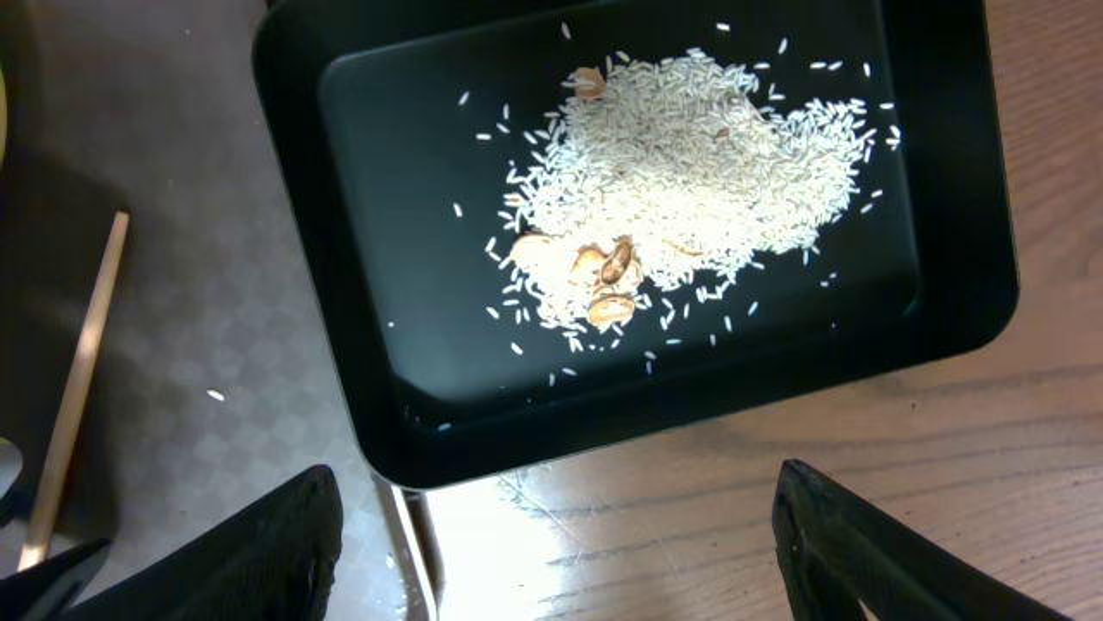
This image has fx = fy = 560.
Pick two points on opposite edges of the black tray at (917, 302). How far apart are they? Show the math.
True size ~ 28.0 cm
Edges: (308, 250), (1001, 163)
Size in the image = sqrt((1001 - 308)**2 + (250 - 163)**2) = 698 px
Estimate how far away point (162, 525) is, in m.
0.247
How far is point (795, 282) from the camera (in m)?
0.259
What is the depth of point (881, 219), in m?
0.259
